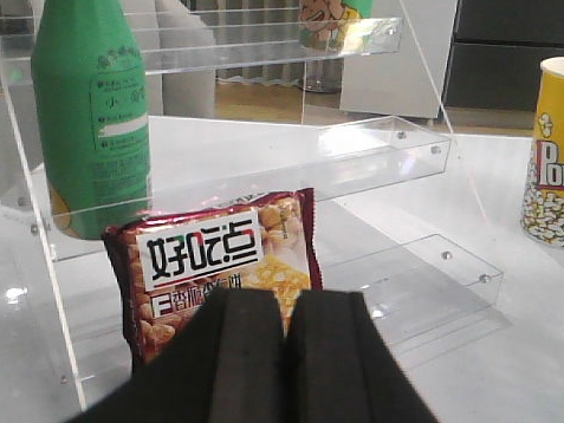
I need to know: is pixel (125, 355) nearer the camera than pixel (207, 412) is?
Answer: No
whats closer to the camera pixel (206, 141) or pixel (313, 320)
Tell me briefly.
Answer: The nearer to the camera, of pixel (206, 141) and pixel (313, 320), is pixel (313, 320).
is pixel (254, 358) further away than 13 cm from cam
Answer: No
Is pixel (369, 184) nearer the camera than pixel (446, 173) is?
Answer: Yes
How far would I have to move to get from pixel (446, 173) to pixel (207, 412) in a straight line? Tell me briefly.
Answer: The segment joining pixel (446, 173) and pixel (207, 412) has a length of 74.6 cm.
